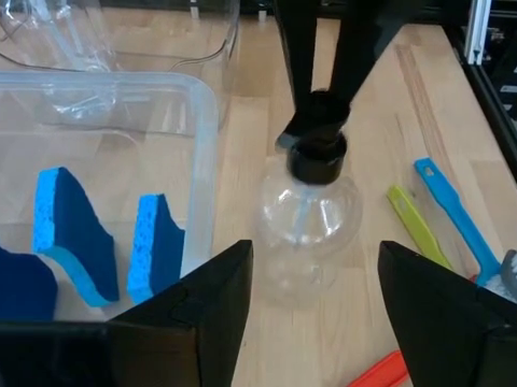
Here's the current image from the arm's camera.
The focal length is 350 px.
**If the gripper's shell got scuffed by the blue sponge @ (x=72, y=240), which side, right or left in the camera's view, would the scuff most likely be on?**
left

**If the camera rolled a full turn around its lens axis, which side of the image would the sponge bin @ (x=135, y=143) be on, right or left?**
left

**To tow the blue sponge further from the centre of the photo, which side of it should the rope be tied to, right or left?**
left

